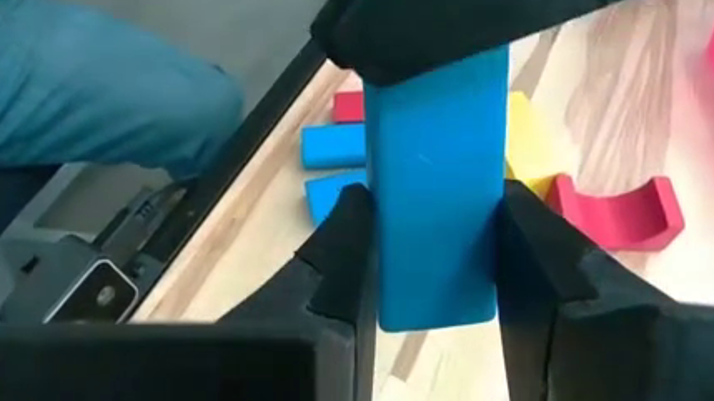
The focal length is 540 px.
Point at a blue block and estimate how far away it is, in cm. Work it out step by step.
Position in the image: (436, 115)
Opposite edges: (371, 188), (501, 188)
Size in the image = 501 - 371 = 130 px
Actual size ≈ 2.3 cm
Distance = focal length × actual size / size in the image = 540 × 2.3 / 130 = 9.6 cm
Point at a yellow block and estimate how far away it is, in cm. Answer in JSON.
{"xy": [531, 158], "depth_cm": 29.7}
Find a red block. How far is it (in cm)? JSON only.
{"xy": [631, 220], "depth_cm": 28.8}
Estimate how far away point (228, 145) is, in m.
0.35
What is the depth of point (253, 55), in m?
1.56
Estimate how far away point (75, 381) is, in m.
0.04
